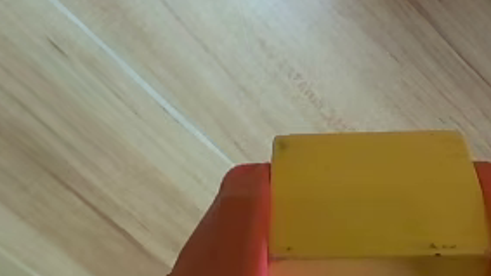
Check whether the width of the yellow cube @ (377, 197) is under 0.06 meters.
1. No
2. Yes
2
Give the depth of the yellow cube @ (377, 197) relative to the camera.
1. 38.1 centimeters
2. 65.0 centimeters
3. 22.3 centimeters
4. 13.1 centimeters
4
